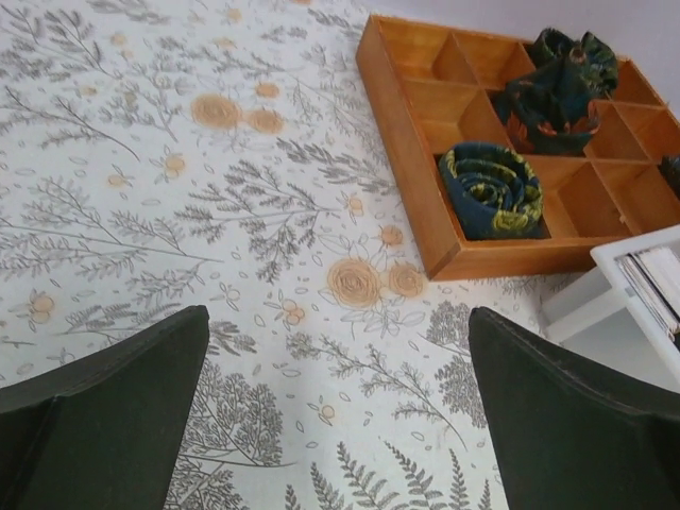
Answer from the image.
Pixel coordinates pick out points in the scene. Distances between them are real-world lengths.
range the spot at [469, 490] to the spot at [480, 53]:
41.3 cm
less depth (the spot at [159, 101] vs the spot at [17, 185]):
the spot at [17, 185]
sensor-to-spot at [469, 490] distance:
27.0 cm
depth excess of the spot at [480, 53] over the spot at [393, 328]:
16.2 cm
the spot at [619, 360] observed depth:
30.2 cm
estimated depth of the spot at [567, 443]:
8.4 cm
